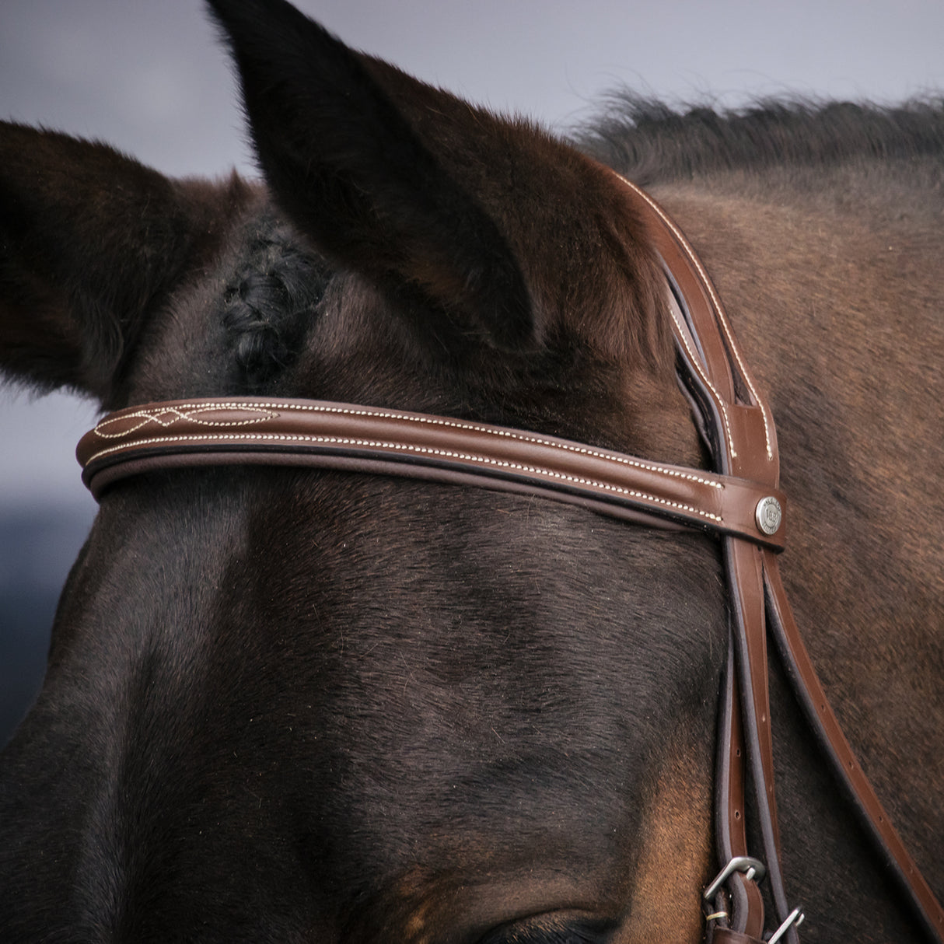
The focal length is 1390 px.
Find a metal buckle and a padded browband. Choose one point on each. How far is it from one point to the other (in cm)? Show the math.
Metal buckle: at (738, 867), depth: about 51.9 cm
Padded browband: at (416, 459), depth: about 51.3 cm
Difference in the image plane: about 19.3 cm
Depth difference = 51.9 - 51.3 = 0.6 cm
Straight-line distance = sqrt(difference in the image plane^2 + depth difference^2) = sqrt(19.3^2 + 0.6^2) = 19.3 cm
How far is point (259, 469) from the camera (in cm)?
52.9
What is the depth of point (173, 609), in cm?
52.6
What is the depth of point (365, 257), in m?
0.500
